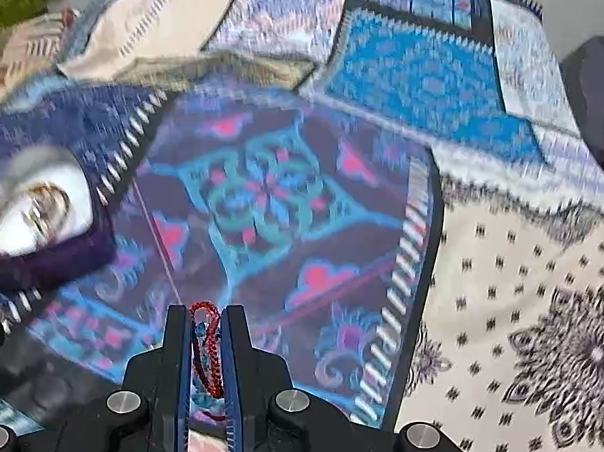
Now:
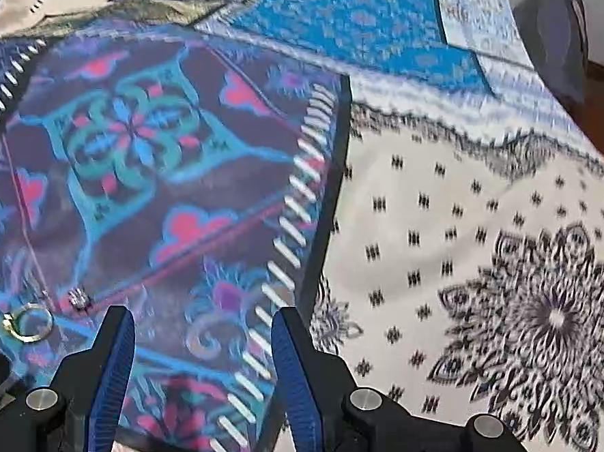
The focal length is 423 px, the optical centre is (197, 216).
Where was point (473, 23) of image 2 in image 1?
[529, 91]
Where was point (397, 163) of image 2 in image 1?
[480, 230]
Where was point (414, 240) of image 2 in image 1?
[492, 294]
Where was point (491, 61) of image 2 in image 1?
[543, 129]
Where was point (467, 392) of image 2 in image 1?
[533, 408]
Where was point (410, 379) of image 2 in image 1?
[489, 401]
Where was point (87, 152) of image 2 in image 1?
[227, 206]
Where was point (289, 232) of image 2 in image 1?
[399, 285]
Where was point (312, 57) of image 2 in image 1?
[398, 126]
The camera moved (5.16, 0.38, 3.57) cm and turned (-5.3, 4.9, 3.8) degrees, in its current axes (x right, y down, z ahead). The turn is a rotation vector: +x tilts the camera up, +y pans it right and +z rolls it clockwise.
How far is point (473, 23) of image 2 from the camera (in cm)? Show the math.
Same point in image 1: (529, 91)
Lens distortion: too large to triangulate
Depth by eye ~ 38.8 cm
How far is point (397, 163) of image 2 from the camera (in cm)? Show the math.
Same point in image 1: (480, 230)
Lens distortion: too large to triangulate
Depth by eye ~ 18.3 cm
